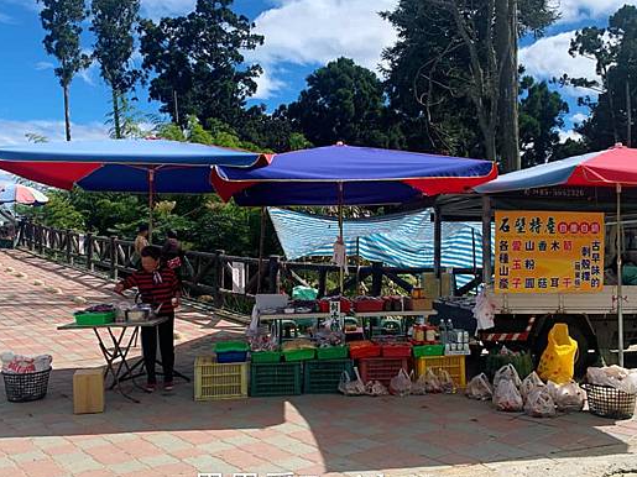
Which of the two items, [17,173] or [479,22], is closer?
[17,173]

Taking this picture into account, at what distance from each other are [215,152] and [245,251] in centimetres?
963

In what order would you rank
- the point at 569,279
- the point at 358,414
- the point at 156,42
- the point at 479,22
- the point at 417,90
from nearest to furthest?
the point at 358,414 < the point at 569,279 < the point at 479,22 < the point at 417,90 < the point at 156,42

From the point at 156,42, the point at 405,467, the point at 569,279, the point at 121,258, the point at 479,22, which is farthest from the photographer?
the point at 156,42

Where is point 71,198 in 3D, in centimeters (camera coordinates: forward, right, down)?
(2071, -787, -128)

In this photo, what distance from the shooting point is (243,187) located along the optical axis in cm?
663

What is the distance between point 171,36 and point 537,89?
22839 millimetres

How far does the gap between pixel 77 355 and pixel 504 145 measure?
8380mm

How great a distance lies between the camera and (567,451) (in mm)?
4648

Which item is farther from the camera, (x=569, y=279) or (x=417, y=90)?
(x=417, y=90)

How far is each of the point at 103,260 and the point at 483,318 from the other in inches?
489

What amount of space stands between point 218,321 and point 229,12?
116 ft

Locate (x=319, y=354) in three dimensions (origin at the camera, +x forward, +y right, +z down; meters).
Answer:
(6.21, 0.01, 1.11)

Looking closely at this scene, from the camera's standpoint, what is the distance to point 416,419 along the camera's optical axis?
17.7ft

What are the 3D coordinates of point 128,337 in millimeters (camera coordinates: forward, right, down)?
(8960, -2622, 1371)

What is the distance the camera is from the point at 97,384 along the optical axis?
553cm

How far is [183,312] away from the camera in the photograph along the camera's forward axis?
11.6 meters

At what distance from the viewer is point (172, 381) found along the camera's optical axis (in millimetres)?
6452

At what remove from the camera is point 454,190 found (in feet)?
22.6

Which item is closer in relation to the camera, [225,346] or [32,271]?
[225,346]

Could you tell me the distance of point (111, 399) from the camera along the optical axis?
600 cm

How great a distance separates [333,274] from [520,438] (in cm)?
754

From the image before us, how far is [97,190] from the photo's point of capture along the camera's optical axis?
8.15 meters
